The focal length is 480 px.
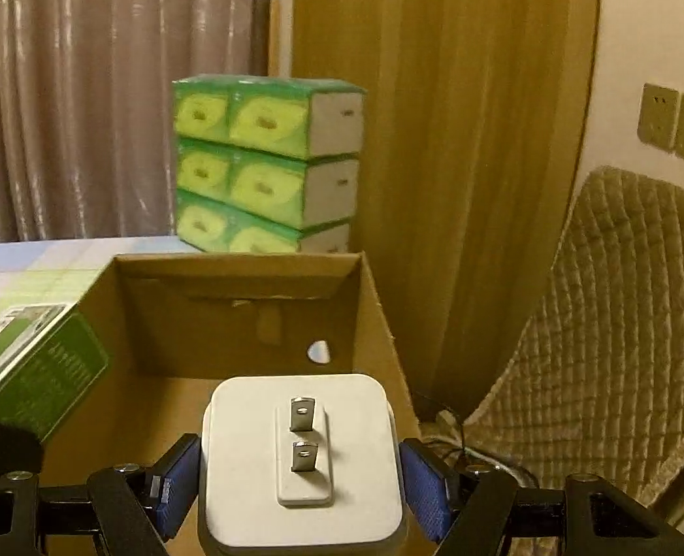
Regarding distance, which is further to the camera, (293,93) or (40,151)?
(40,151)

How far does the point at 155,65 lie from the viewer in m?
1.321

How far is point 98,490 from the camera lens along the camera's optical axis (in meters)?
0.077

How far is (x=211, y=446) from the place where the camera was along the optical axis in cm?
11.5

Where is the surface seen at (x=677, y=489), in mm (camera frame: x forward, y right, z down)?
(476, 440, 252)

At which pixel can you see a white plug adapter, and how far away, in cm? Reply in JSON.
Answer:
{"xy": [301, 466], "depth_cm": 11.1}

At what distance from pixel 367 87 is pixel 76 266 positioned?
49.4 cm

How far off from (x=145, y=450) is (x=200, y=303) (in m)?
0.131

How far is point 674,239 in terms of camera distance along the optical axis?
50.9cm

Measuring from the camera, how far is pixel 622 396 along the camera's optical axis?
0.559 metres

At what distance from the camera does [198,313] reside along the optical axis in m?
0.405

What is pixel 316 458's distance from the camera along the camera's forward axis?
111 mm

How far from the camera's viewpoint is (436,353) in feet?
3.003

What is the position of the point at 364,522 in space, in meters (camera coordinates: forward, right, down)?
(0.105, 0.006, 0.057)

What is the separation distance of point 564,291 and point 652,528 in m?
0.724

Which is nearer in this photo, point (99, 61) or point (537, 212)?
point (537, 212)

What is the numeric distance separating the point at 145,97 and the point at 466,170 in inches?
42.13

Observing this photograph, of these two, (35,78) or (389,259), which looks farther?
(35,78)
